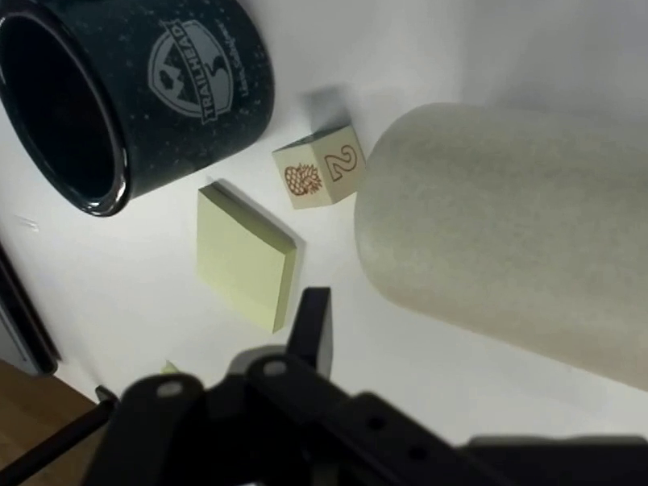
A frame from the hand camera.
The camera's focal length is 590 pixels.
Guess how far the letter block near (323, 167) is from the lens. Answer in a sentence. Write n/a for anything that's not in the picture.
The letter block near (323, 167) sits about 27.3 cm away.
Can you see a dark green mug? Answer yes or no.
yes
